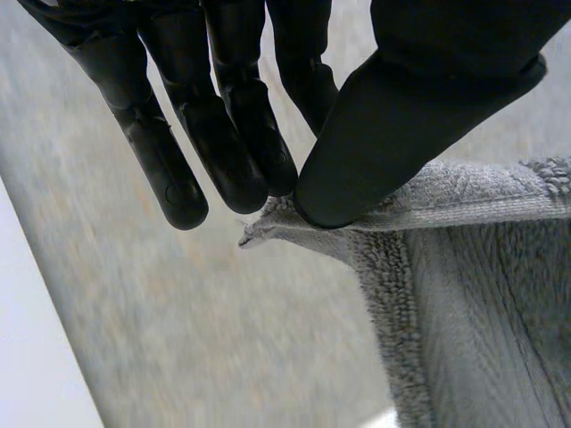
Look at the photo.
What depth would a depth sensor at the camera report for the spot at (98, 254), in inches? Roughly 25.7 in.
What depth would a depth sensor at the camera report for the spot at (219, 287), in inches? Roughly 26.5 in.
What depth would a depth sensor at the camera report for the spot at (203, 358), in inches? Roughly 25.7 in.
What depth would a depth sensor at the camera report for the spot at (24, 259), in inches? Roughly 24.2 in.
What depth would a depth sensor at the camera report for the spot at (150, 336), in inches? Roughly 25.4 in.
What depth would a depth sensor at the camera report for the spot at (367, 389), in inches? Roughly 26.8 in.
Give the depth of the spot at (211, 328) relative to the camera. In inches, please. Roughly 26.0 in.
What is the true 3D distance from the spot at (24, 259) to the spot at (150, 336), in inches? Roughly 10.2 in.
